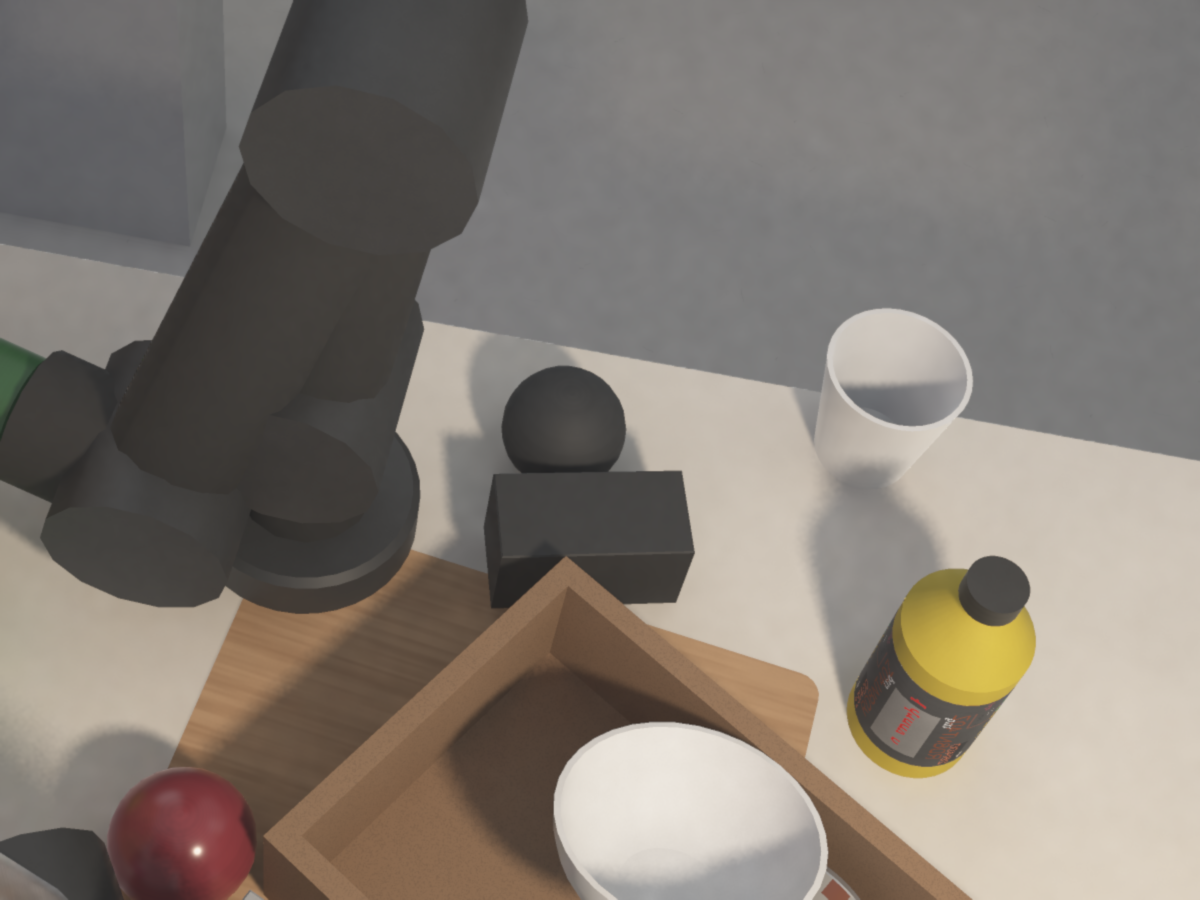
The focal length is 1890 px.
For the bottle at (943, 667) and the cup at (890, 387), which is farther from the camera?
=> The cup
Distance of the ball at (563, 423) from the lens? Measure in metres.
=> Approximately 0.980 m
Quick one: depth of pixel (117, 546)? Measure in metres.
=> Approximately 0.878 m
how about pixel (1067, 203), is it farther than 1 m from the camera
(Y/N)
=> Y
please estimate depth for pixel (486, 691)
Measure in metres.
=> Approximately 0.921 m
